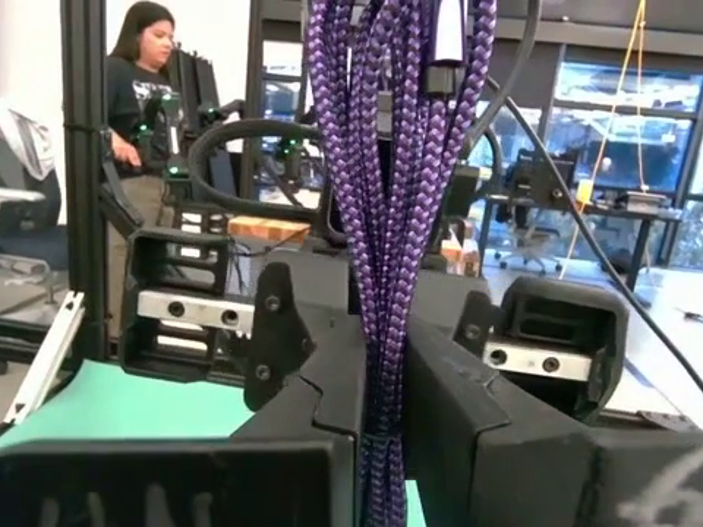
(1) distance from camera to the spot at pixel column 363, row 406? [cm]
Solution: 7.8 centimeters
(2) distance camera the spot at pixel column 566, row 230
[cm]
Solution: 401.0 centimeters
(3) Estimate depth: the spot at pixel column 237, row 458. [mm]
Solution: 35 millimeters
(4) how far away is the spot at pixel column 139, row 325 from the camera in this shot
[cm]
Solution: 16.4 centimeters
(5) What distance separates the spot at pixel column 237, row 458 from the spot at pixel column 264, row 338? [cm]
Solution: 11.0 centimeters
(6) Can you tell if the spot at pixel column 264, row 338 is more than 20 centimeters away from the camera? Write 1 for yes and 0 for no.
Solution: 0
